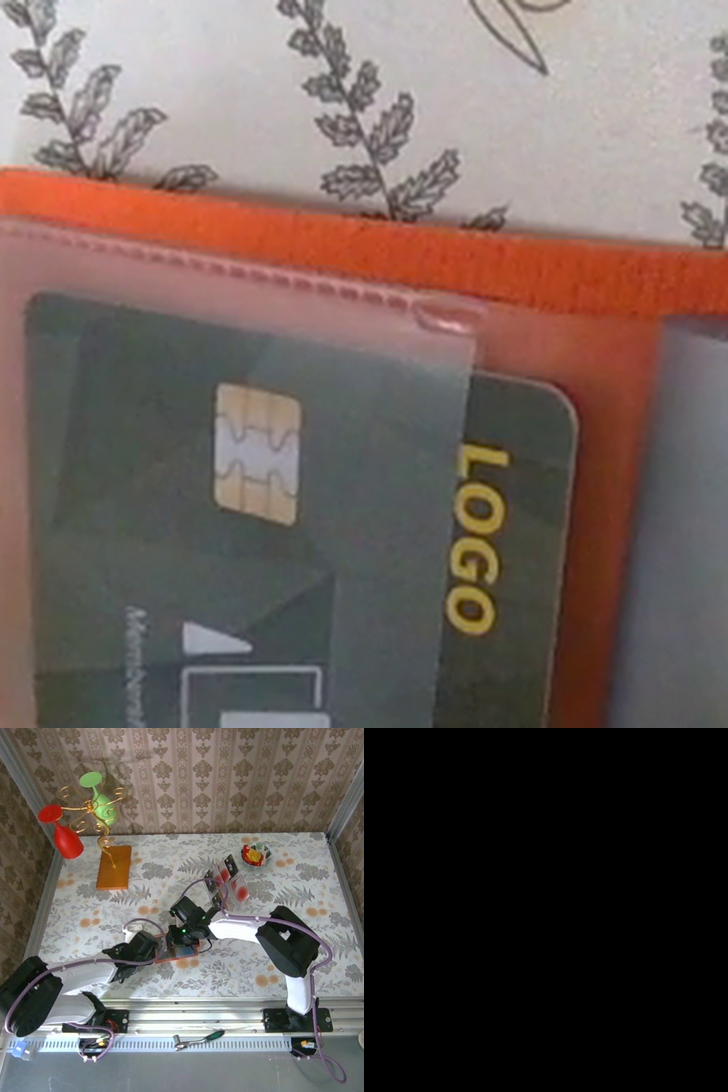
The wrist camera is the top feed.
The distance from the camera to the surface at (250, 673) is 11.8 centimetres.
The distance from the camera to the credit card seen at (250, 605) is 11.7 centimetres.
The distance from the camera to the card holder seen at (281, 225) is 10.7 centimetres.
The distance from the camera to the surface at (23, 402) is 13.1 centimetres.
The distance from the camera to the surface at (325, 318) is 10.8 centimetres.
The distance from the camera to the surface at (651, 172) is 9.2 centimetres.
